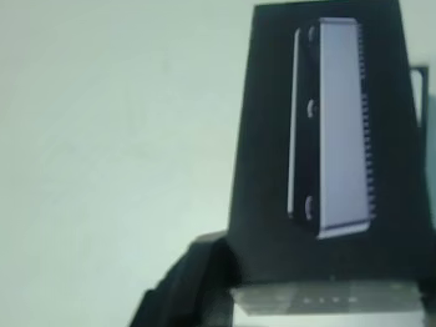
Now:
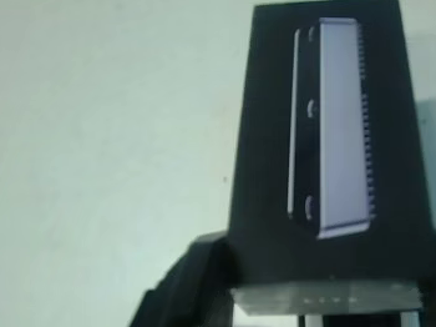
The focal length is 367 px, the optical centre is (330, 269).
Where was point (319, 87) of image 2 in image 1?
moved
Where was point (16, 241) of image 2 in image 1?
[112, 151]
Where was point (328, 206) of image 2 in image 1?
moved
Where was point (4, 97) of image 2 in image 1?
[112, 36]
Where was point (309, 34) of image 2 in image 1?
moved
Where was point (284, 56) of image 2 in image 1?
moved
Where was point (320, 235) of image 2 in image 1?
moved
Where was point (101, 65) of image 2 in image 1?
[195, 18]
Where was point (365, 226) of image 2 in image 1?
moved
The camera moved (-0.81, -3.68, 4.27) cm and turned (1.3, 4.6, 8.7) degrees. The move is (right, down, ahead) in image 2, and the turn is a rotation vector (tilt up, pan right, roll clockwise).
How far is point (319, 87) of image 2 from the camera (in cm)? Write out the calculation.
Match in image 1: it moved, so can't triangulate
Estimated depth ≈ 11.8 cm
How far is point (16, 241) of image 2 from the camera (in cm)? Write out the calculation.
Match in image 1: (112, 151)
Lens distortion: small
Corrected for the turn = (112, 151) rotated by (-1.3, -4.6, -8.7) degrees = (56, 192)
Shift in y = 192 - 241 = -49 px
Pixels from centre = 192 - 269 = -77 px
Depth = (focal length * move down - pixels from centre * move ahead) / shift = (367 * (-3.68) - (-77) * 4.27) / (-49) = (-1350.56 - (-328.79)) / (-49) = -1021.77 / (-49) = 20.9 cm
